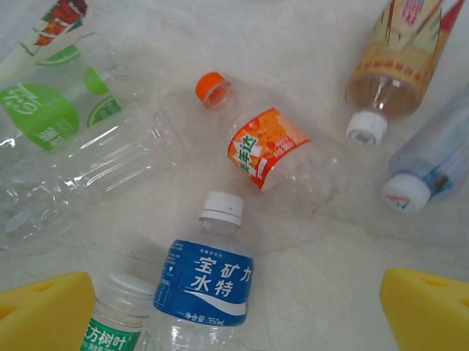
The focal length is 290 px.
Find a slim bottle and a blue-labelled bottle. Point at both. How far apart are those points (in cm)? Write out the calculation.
Slim bottle: pixel (388, 84), depth ≈ 23.7 cm
Blue-labelled bottle: pixel (429, 170), depth ≈ 22.9 cm
Offset in the image plane ≈ 7.7 cm
Depth offset = 23.7 − 22.9 = 0.8 cm
Total distance = √(offset in the image plane² + depth offset²) = √(7.7² + 0.8²) = 7.7 cm
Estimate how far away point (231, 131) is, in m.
0.278
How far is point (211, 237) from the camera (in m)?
0.201
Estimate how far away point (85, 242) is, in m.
0.244
